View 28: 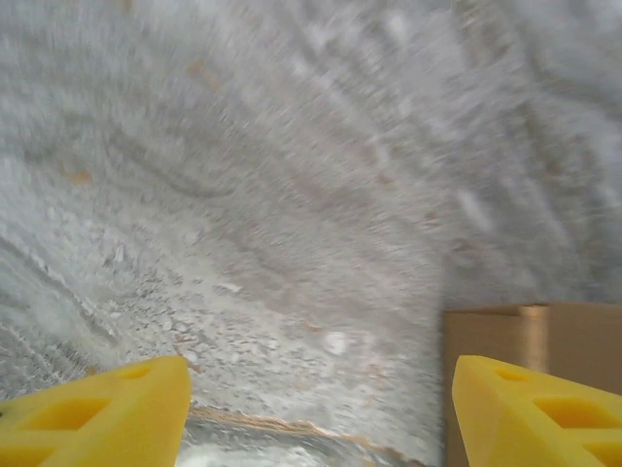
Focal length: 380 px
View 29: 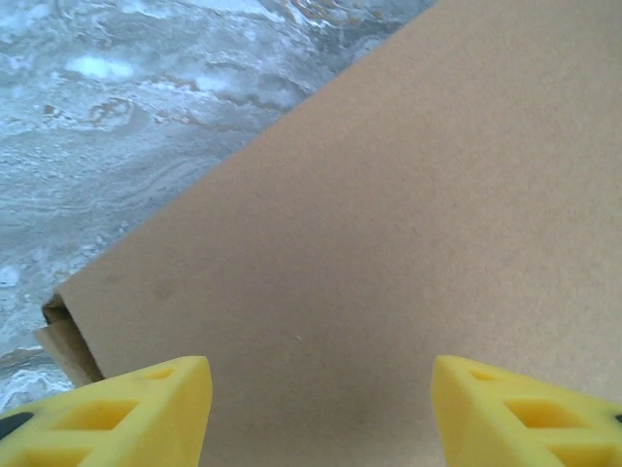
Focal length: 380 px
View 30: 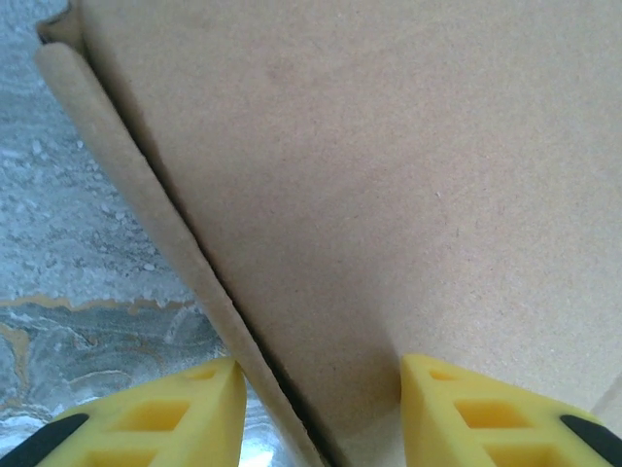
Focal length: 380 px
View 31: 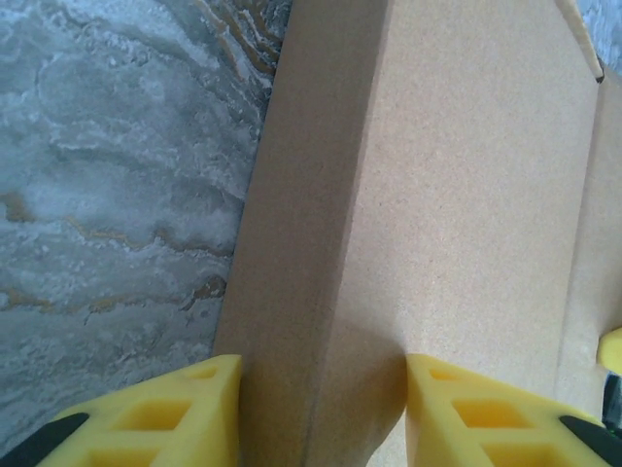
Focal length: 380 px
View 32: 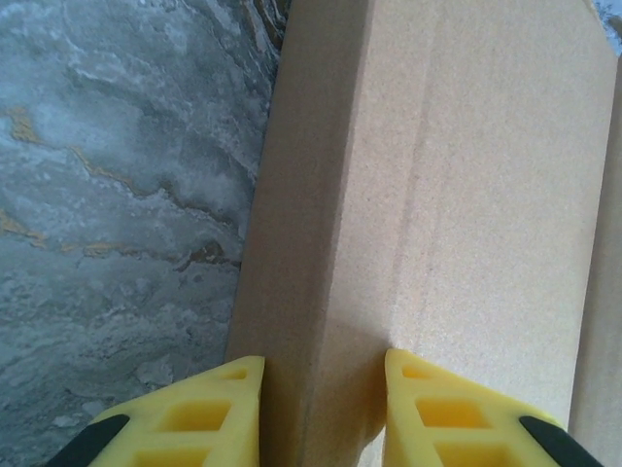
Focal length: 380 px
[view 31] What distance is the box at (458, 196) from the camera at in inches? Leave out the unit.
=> 4.3
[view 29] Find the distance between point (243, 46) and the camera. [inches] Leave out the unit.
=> 8.2
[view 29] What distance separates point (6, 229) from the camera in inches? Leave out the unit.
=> 7.2
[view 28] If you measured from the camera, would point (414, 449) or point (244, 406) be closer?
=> point (244, 406)
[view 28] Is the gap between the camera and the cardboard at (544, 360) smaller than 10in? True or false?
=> true
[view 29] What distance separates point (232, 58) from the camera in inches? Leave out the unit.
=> 8.2
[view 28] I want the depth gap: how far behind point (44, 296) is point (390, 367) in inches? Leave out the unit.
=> 2.3
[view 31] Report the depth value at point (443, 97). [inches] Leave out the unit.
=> 4.0
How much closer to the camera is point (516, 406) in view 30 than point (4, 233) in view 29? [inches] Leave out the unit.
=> 4.6
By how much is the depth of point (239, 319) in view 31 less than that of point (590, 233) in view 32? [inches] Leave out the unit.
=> 3.3
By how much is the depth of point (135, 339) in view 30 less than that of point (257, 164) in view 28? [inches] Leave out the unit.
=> 1.7
